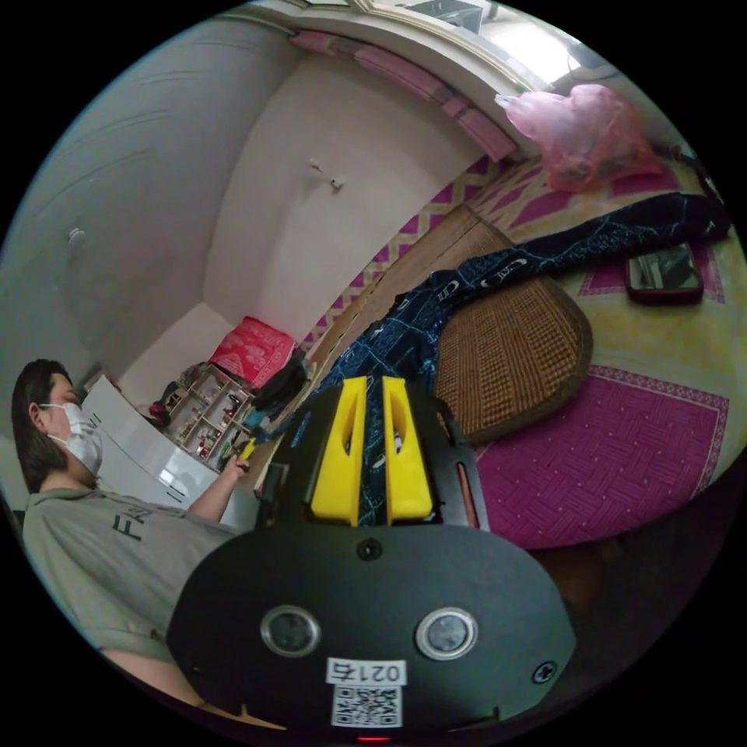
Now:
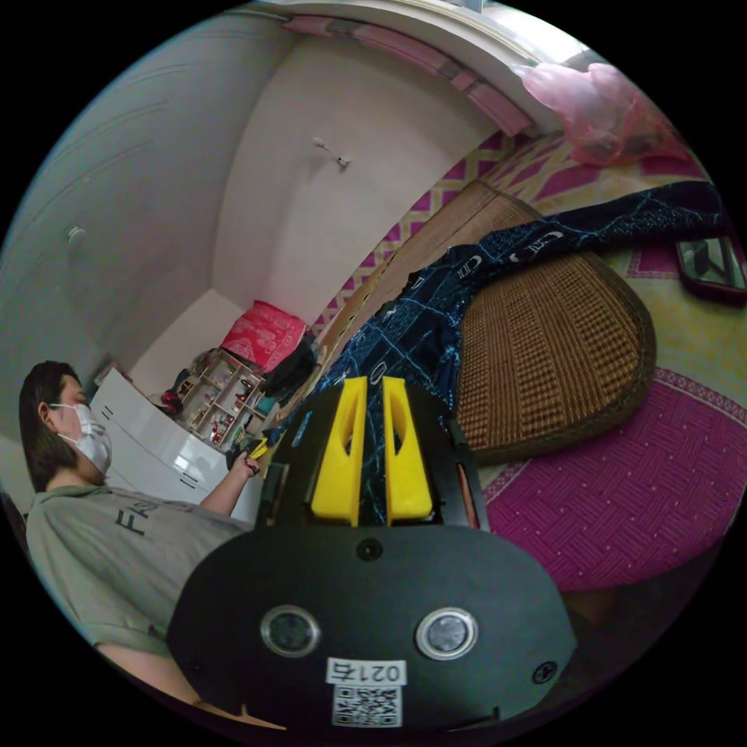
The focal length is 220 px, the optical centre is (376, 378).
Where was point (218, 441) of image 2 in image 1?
[205, 456]
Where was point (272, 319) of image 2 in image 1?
[262, 335]
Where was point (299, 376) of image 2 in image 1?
[290, 390]
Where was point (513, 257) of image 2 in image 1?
[483, 282]
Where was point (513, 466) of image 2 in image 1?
[476, 450]
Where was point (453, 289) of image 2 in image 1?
[433, 310]
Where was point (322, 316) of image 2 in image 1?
[311, 333]
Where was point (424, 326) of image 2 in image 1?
[407, 343]
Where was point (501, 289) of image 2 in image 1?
[473, 311]
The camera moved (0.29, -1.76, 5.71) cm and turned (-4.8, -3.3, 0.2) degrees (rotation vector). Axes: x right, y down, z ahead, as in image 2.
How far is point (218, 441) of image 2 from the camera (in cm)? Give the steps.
Same point in image 1: (205, 456)
Lens distortion: too large to triangulate
Estimated depth ≈ 274.7 cm
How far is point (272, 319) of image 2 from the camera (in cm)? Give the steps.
Same point in image 1: (262, 335)
Lens distortion: too large to triangulate
Estimated depth ≈ 334.2 cm
